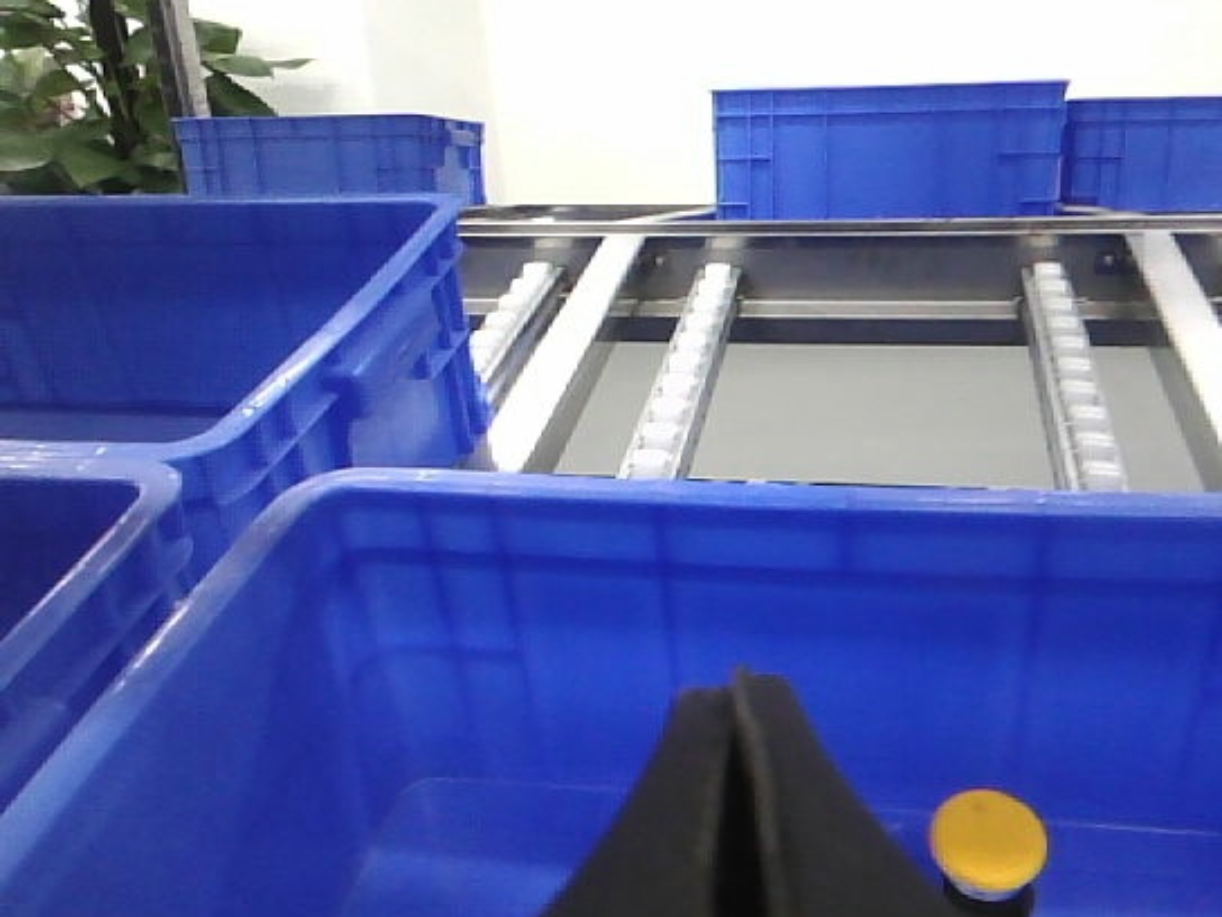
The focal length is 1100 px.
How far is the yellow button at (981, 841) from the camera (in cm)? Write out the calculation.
Actual span ≈ 3.8 cm
Opposite edges: (931, 841), (1045, 841)
Apparent span = 1045 - 931 = 114 px
Distance = focal length * actual span / apparent span = 1100 * 3.8 / 114 = 36.7 cm
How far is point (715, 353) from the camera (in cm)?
93.1
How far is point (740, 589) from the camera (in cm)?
42.4
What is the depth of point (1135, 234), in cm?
101.9
